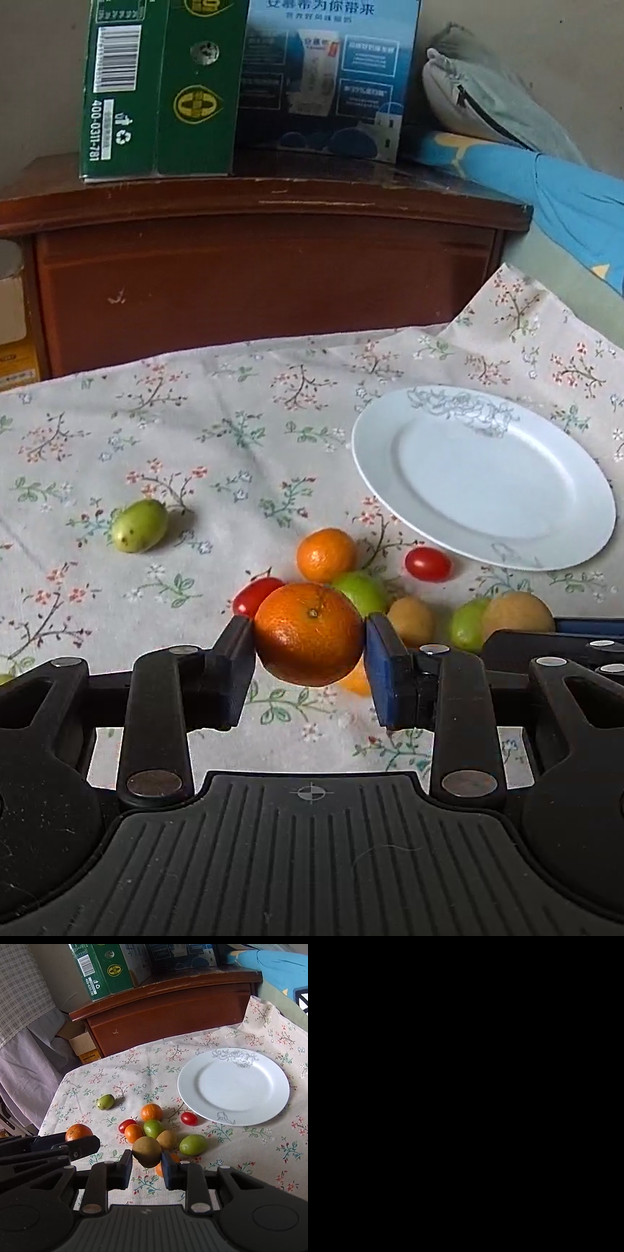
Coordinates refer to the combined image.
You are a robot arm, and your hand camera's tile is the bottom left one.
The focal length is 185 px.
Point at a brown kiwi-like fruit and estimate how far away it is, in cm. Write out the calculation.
Location: (146, 1151)
Endpoints: (138, 1139), (158, 1164)
Size in the image = sqrt((158 - 138)^2 + (1164 - 1139)^2) = 32 px
Physical size ≈ 2.6 cm
Depth = focal length * physical size / size in the image = 185 * 2.6 / 32 = 15.0 cm
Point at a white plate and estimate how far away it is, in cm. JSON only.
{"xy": [233, 1086], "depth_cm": 29.4}
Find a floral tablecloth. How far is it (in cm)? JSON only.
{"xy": [260, 1142], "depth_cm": 21.5}
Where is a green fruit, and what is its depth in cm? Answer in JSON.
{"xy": [105, 1101], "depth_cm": 34.3}
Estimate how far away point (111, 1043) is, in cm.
46.9
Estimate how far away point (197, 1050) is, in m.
0.39
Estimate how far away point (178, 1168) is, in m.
0.10
